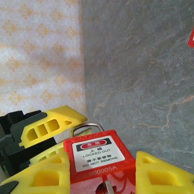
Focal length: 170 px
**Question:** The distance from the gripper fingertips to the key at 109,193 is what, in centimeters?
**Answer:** 1.6cm

